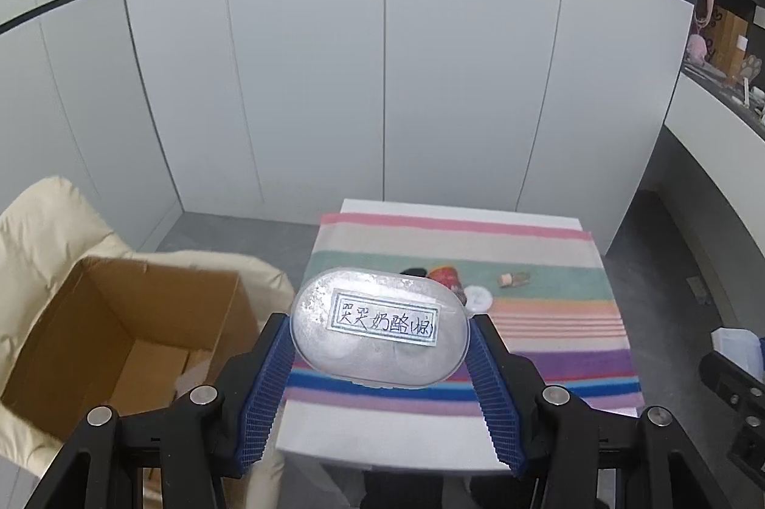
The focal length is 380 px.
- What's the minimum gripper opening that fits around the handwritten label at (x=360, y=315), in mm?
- About 13mm across.
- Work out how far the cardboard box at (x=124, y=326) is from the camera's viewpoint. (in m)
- Around 0.550m.
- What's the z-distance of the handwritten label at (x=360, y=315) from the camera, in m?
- The depth is 0.123m.
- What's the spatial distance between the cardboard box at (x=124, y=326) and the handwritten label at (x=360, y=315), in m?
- I'd say 0.639m.
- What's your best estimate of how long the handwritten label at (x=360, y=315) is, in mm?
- It's 36mm long.
